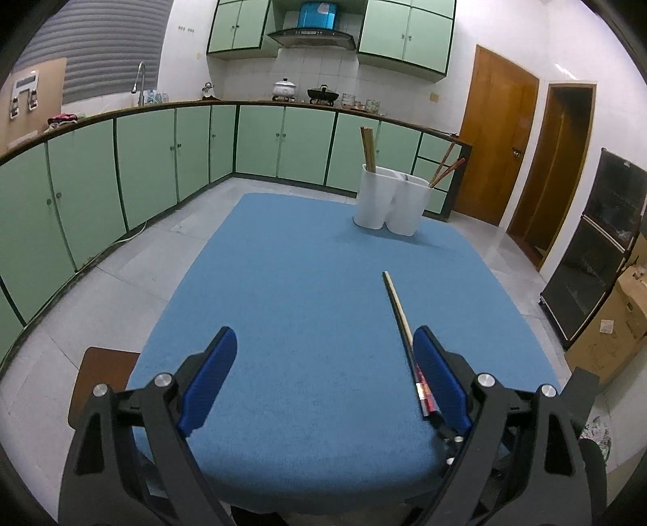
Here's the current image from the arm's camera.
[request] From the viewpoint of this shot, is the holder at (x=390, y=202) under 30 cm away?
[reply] No
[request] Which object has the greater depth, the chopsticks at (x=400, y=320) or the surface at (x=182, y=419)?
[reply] The chopsticks at (x=400, y=320)
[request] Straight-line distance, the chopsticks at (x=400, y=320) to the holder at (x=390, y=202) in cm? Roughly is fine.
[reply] 28 cm
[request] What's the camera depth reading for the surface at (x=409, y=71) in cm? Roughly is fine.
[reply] 176 cm
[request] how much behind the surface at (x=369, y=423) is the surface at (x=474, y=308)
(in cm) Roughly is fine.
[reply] 16 cm
